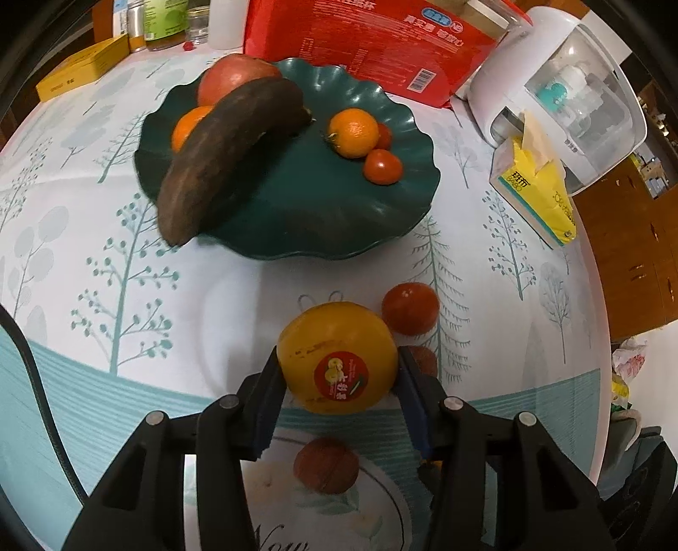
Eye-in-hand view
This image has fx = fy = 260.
> Width across the big yellow-orange fruit at 337,352, please.
0.046 metres
> What's the range from the camera to the big yellow-orange fruit at 337,352?
0.093 metres
> Say the depth of the dark long fruit at 267,104.
0.117 metres
> Which lies at a shorter distance from the camera: the tomato at 410,307 or the plate at 309,201?
the tomato
